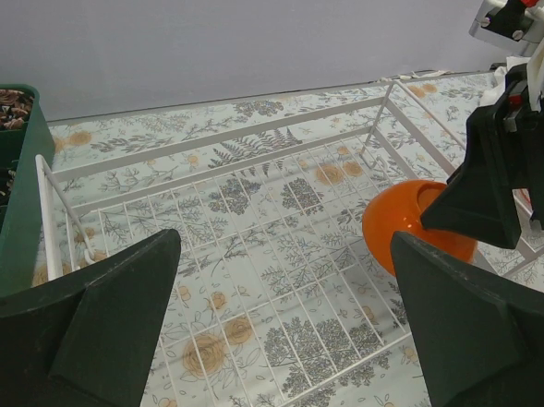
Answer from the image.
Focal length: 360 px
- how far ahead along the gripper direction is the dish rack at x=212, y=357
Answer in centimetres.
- ~2.1 centimetres
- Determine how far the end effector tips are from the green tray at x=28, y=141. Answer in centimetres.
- ~36.8 centimetres
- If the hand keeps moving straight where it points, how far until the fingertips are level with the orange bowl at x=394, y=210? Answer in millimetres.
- ~123 millimetres
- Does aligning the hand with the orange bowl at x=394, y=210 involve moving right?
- yes
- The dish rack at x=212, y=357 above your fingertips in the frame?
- no
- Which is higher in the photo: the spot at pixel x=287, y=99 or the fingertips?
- the spot at pixel x=287, y=99
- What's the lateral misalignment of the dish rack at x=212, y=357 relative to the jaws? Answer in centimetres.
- left by 7.2 centimetres
